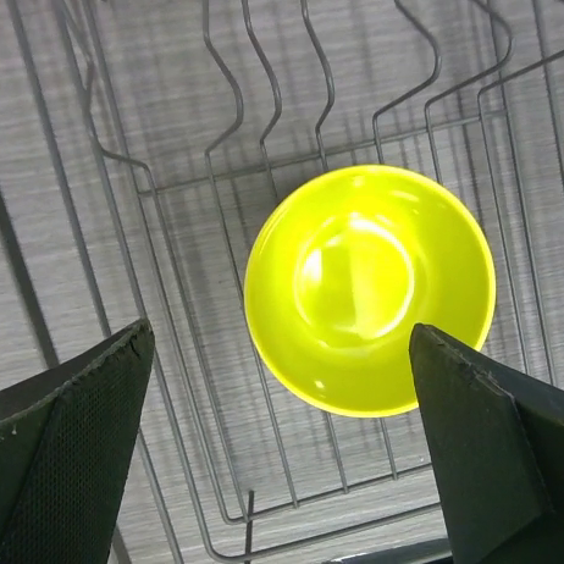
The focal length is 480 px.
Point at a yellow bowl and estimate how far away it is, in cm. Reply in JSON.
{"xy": [371, 252], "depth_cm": 25.8}
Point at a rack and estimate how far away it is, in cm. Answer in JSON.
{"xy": [281, 477], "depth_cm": 29.7}
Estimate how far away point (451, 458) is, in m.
0.115
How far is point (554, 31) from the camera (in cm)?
28.0
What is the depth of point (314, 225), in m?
0.246
